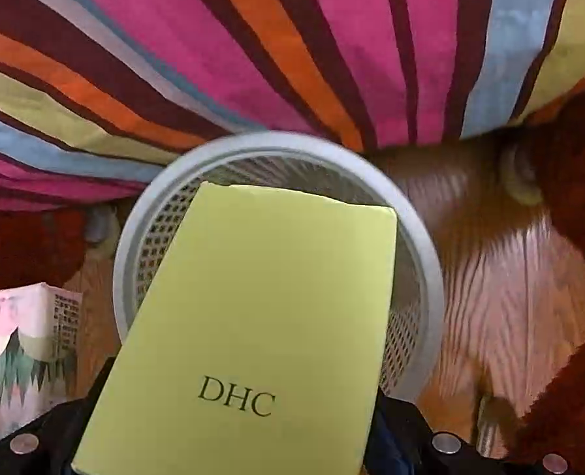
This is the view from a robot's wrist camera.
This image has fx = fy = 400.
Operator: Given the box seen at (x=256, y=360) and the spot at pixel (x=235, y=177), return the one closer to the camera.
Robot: the box seen at (x=256, y=360)
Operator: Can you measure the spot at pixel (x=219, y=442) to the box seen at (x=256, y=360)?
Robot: 0.019 m
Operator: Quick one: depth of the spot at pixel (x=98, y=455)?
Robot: 0.064 m
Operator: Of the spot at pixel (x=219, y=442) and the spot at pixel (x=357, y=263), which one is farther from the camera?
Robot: the spot at pixel (x=357, y=263)
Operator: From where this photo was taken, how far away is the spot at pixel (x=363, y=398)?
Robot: 0.078 m
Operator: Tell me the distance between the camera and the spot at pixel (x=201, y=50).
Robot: 0.152 m
